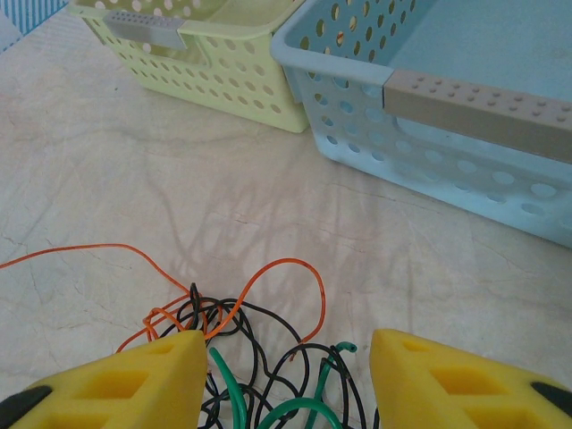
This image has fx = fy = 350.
<question>In this wrist-camera shot, is the yellow basket seen at x=197, y=51 to the right or the left of the blue basket seen at x=340, y=48?</question>
<answer>left</answer>
<question>Would the gripper fingertips undershoot the blue basket seen at x=340, y=48 given a forward move of 64 millimetres?</question>
<answer>yes</answer>
<question>Is it true that advancing the gripper 300 millimetres would make its fingertips undershoot the yellow basket seen at x=197, y=51?</question>
<answer>no</answer>
